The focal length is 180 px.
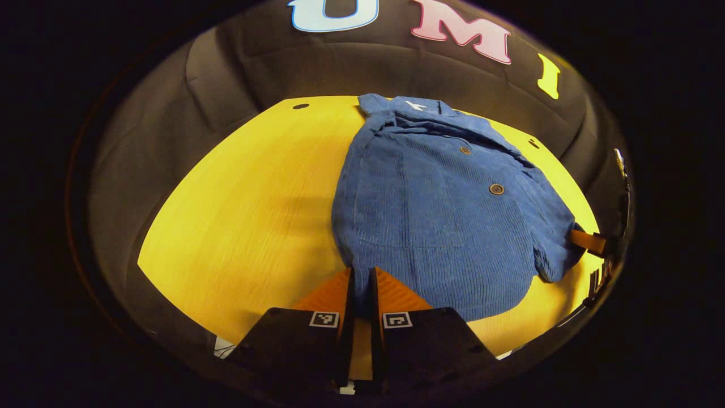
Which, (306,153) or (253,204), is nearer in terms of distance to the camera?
(253,204)

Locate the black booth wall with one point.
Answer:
(255,62)

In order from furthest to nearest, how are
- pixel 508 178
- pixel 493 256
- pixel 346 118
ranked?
pixel 346 118
pixel 508 178
pixel 493 256

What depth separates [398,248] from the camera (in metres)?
0.164

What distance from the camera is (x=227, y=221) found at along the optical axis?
0.632 ft

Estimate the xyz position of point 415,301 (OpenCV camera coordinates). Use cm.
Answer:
(3.2, 6.3, 9.3)

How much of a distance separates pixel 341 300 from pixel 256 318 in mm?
107

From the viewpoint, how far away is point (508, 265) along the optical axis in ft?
0.453

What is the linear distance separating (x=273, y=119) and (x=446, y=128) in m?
0.437

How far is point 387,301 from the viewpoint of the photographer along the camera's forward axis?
0.095 meters

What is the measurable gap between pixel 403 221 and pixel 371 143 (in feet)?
0.542

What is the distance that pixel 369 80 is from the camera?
18.21 inches

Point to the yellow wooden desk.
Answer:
(249, 215)

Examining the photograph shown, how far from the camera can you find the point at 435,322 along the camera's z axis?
66 mm

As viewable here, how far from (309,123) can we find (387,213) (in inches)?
12.59

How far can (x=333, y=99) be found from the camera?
0.491 meters

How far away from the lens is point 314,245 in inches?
6.89

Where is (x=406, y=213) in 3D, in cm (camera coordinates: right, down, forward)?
(4.8, 0.5, 19.0)

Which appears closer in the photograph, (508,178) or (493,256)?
(493,256)

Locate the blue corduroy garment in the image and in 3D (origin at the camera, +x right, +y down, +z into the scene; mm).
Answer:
[442,215], at (89, 8, 187)
